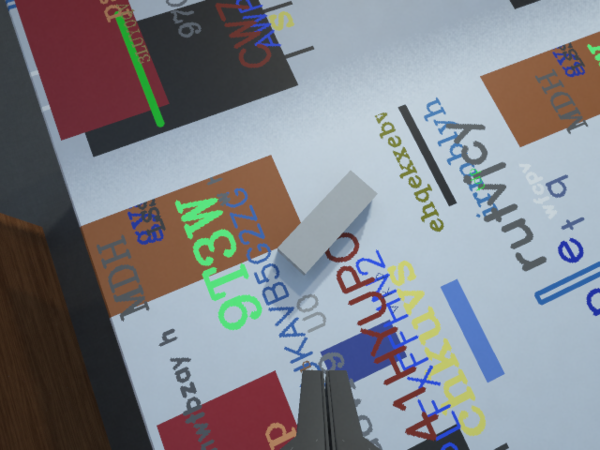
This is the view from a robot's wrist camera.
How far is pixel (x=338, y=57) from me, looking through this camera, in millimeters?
approximately 319 mm
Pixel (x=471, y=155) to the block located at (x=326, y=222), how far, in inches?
approximately 5.4 in
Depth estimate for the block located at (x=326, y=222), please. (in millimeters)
approximately 272 mm
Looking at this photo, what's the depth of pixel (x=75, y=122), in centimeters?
approximately 29.2 cm
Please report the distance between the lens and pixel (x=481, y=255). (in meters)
approximately 0.291 m
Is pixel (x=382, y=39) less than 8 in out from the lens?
no
